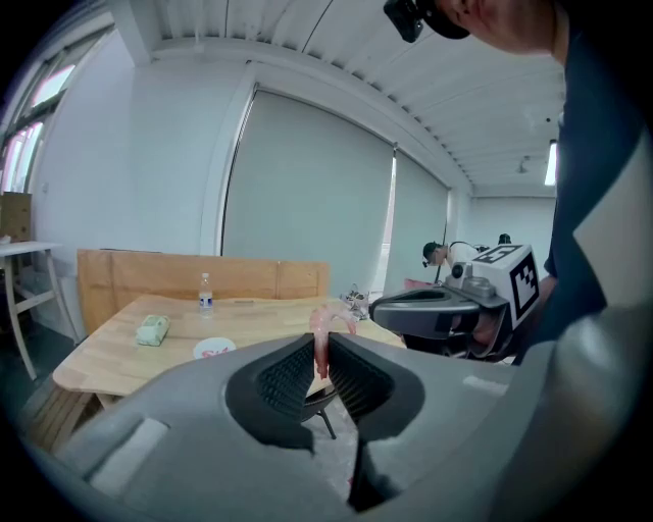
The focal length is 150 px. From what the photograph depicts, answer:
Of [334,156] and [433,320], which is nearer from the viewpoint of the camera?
[433,320]

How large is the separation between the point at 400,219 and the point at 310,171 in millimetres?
1432

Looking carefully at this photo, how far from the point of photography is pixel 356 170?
5.204ft

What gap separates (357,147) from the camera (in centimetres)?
155.0

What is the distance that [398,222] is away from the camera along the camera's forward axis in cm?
203.8

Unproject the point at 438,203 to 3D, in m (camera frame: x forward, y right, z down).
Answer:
(2.617, 2.259, -1.136)

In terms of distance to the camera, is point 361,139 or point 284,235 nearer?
point 284,235

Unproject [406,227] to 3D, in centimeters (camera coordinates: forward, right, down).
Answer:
(215.2, 121.1, -47.9)

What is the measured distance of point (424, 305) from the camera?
0.130 meters

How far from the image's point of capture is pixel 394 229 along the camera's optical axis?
201.0 centimetres

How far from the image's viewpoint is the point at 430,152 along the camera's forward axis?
1.976 meters

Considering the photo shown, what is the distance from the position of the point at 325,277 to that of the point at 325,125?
1574mm

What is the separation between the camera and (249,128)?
0.998 m

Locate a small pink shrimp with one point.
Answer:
(324, 333)

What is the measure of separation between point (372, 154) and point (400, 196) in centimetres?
71.4

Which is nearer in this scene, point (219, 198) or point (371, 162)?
point (219, 198)

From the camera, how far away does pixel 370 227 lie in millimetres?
1802

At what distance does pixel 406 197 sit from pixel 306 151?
5.269 ft
